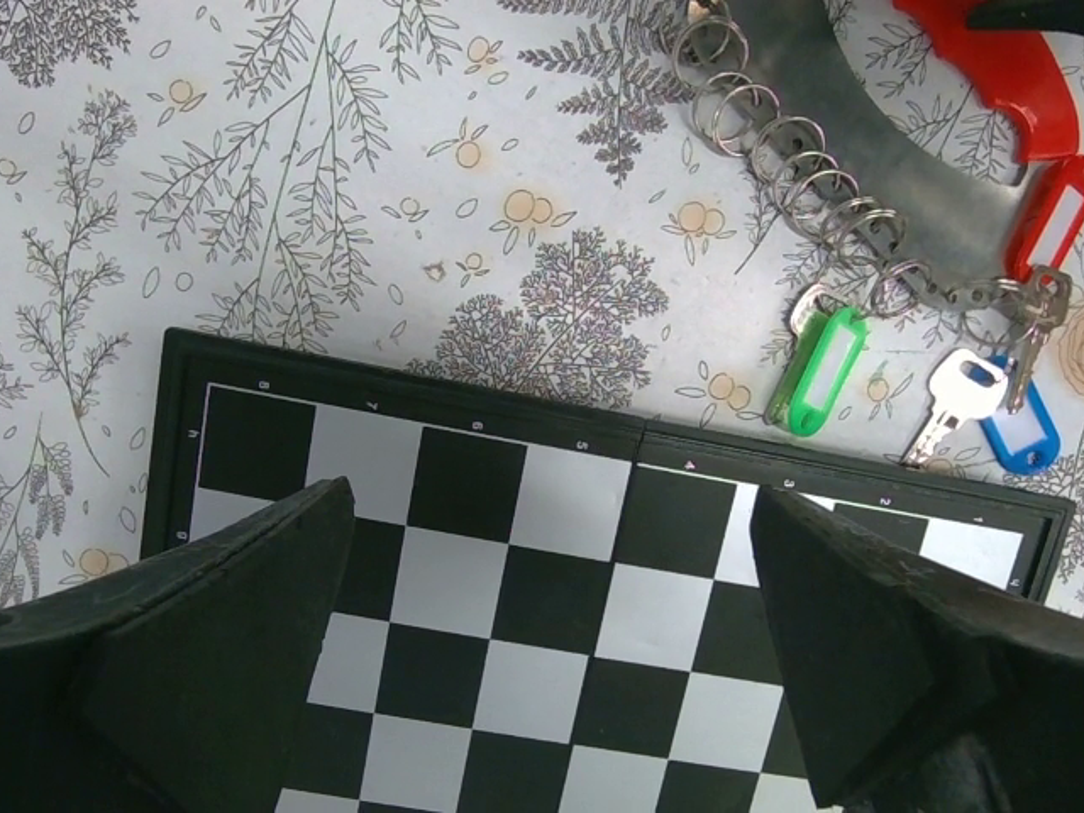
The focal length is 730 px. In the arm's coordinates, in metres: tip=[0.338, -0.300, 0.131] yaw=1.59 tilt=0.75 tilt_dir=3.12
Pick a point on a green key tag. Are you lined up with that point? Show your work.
Green key tag: at (825, 356)
Going straight down, the gripper lands at: (538, 434)
Offset right in the image ≈ 0.101 m
Offset up in the image ≈ 0.025 m
Image right, in the arm's axes = (cos(yaw), sin(yaw)) = (cos(1.59), sin(1.59)) = (-0.019, 1.000)
Image up, in the arm's axes = (-sin(yaw), cos(yaw)) = (-1.000, -0.019)
Move = offset right * image right + offset up * image up = 0.101 * (-0.019, 1.000) + 0.025 * (-1.000, -0.019) = (-0.027, 0.101) m
Target = tip + move = (0.338, -0.300) + (-0.027, 0.101) = (0.311, -0.199) m
Length of the move = sqrt((-0.027)^2 + 0.101^2) = 0.105 m
Lined up (within 0.02 m)? 0.105 >= 0.02, so no
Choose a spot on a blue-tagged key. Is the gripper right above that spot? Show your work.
Blue-tagged key: at (1025, 441)
Going straight down, the gripper lands at: (538, 434)
Offset right in the image ≈ 0.183 m
Offset up in the image ≈ -0.007 m
Image right, in the arm's axes = (cos(yaw), sin(yaw)) = (cos(1.59), sin(1.59)) = (-0.019, 1.000)
Image up, in the arm's axes = (-sin(yaw), cos(yaw)) = (-1.000, -0.019)
Move = offset right * image right + offset up * image up = 0.183 * (-0.019, 1.000) + (-0.007) * (-1.000, -0.019) = (0.004, 0.183) m
Target = tip + move = (0.338, -0.300) + (0.004, 0.183) = (0.342, -0.117) m
Length of the move = sqrt(0.004^2 + 0.183^2) = 0.183 m
Lined up (within 0.02 m)? 0.183 >= 0.02, so no
